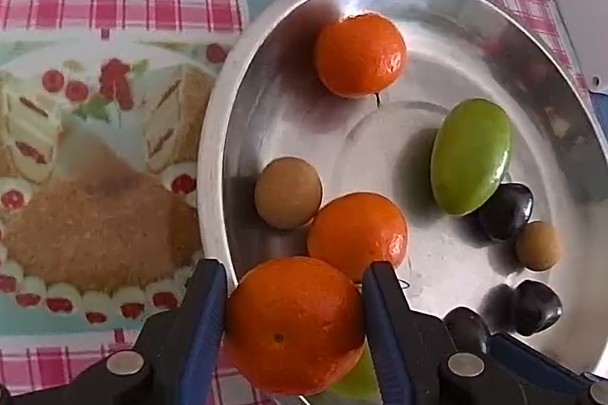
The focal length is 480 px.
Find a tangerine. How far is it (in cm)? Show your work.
Position in the image: (360, 229)
Edge pixels: (321, 209), (402, 259)
Apparent size = √((402 − 321)² + (259 − 209)²) = 95 px
Actual size ≈ 3.4 cm
Distance = focal length × actual size ÷ apparent size = 480 × 3.4 ÷ 95 = 17.2 cm
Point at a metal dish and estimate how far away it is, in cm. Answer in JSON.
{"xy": [269, 108], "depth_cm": 20.1}
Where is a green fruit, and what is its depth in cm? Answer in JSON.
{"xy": [474, 136], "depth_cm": 20.0}
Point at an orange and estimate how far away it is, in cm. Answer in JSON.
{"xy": [291, 317], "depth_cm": 10.9}
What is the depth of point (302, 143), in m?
0.204
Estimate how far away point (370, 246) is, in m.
0.162
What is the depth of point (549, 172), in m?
0.245
